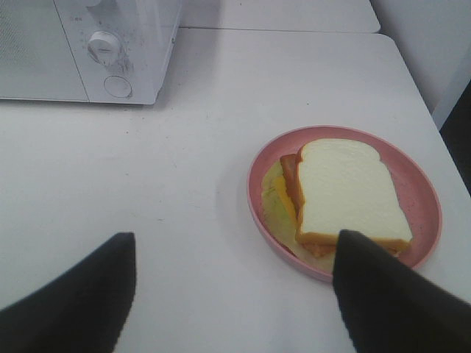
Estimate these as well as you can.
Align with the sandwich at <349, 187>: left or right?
Right

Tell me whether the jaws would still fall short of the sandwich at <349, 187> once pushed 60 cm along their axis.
No

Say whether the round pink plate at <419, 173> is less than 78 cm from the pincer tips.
Yes

